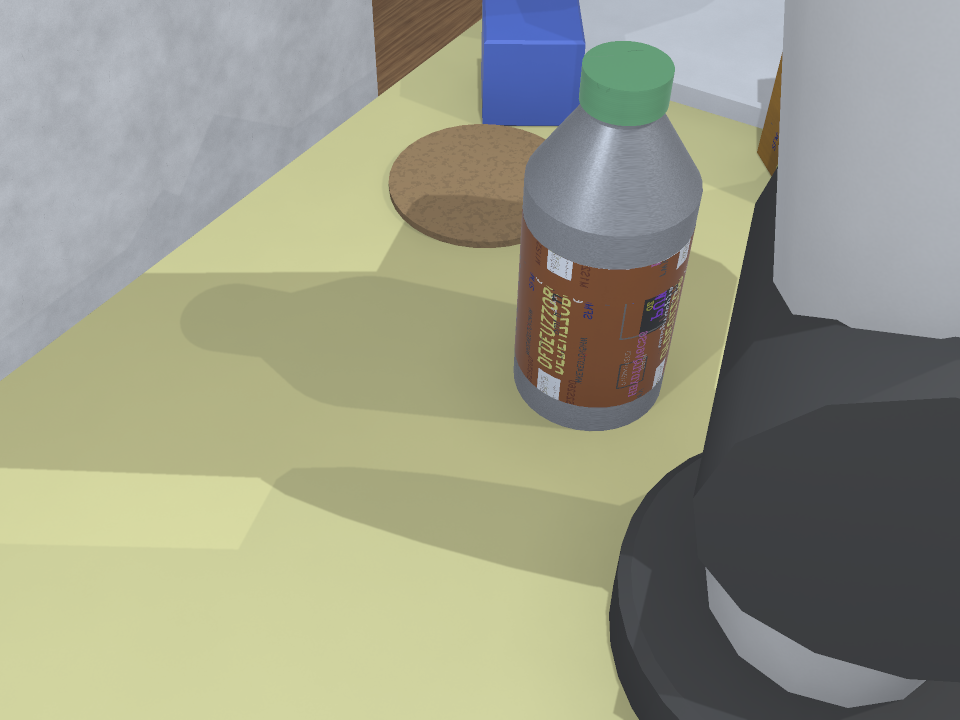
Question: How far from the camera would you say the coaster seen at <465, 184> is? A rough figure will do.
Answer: 0.53 meters

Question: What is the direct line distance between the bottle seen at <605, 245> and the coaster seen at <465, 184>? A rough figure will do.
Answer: 0.19 meters

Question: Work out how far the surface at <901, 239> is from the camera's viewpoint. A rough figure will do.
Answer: 0.20 meters

